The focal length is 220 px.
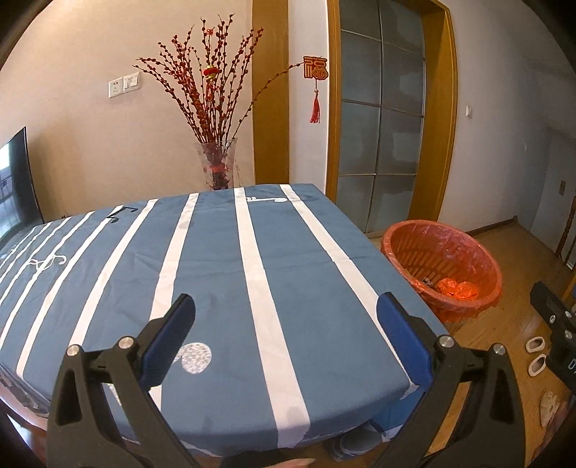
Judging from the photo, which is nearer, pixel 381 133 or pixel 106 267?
pixel 106 267

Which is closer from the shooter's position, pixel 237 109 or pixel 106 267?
pixel 106 267

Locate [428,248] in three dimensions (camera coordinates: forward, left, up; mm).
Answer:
(480, -363, -34)

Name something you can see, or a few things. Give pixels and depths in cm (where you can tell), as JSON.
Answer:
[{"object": "basket", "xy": [441, 266], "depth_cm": 47.2}, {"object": "dark screen", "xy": [17, 179]}, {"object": "blue striped tablecloth", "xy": [223, 266], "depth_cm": 31.8}]

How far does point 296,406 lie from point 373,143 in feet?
5.165

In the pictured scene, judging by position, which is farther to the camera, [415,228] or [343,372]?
[415,228]

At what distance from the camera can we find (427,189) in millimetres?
1475

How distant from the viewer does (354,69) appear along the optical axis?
1.074 m

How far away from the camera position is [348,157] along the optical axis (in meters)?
1.393

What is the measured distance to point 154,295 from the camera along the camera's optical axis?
0.258 meters

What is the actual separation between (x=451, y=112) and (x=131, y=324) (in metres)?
1.853

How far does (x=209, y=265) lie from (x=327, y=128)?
0.909m

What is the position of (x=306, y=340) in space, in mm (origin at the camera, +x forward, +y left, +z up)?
(213, -21, -110)

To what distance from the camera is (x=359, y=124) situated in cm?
128.5

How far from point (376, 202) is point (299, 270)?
4.965 ft

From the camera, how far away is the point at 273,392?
161 millimetres

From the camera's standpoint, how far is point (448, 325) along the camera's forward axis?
0.288 metres

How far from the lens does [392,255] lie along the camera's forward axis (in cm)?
35.5
